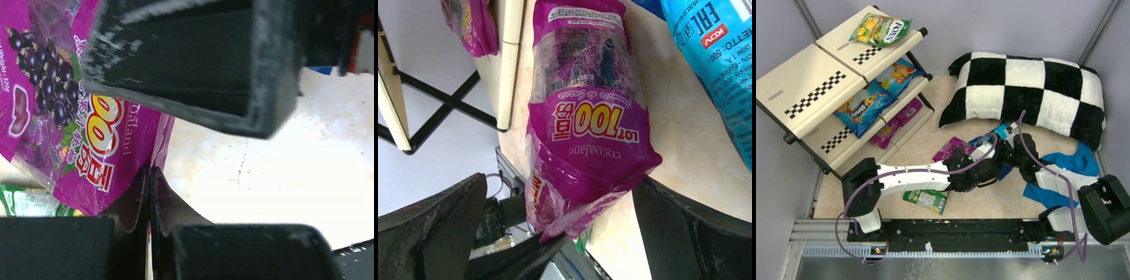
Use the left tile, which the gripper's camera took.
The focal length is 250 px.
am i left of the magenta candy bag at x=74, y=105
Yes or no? No
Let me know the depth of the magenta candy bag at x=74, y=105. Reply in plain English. The depth of the magenta candy bag at x=74, y=105 is 149mm.
